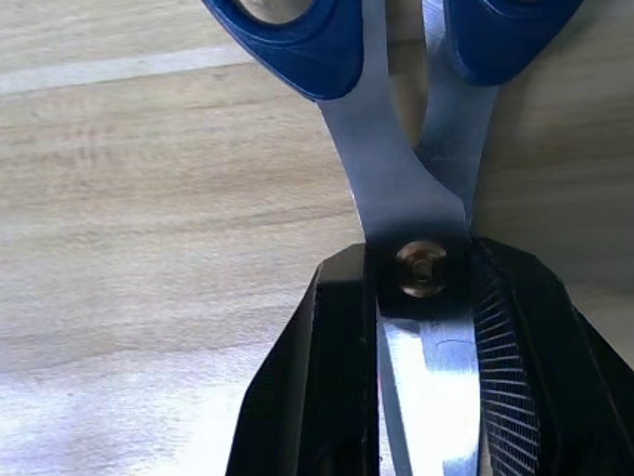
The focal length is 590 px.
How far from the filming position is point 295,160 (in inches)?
4.34

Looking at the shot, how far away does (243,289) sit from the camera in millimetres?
123

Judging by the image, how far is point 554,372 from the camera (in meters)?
0.07

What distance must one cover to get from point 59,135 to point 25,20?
2.4 centimetres

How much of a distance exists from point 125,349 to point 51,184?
0.04 m

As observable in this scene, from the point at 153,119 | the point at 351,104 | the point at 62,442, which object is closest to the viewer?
the point at 351,104

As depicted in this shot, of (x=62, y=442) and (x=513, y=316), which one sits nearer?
(x=513, y=316)

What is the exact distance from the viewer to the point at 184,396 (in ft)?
0.43

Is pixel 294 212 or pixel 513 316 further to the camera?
pixel 294 212

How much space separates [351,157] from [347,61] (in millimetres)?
16

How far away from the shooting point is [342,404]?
0.07 meters

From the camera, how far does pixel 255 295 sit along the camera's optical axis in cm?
12.3

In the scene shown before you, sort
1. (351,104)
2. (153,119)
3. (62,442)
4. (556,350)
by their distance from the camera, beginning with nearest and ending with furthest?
(556,350) → (351,104) → (153,119) → (62,442)

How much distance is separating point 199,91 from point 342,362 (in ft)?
0.21

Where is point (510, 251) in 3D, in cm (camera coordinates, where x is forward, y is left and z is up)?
(8.7, -3.0, -0.2)

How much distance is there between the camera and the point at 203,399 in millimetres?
130

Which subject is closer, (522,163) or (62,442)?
(522,163)

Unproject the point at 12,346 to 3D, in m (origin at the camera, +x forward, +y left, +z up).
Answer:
(0.138, 0.068, -0.024)

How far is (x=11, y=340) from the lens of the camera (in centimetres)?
13.8

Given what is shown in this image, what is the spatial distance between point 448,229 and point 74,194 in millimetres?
79

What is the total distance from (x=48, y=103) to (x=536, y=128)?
0.10 metres

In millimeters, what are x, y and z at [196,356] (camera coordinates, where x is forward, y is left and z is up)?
(129, 26, -25)

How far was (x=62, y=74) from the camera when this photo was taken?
0.401 ft
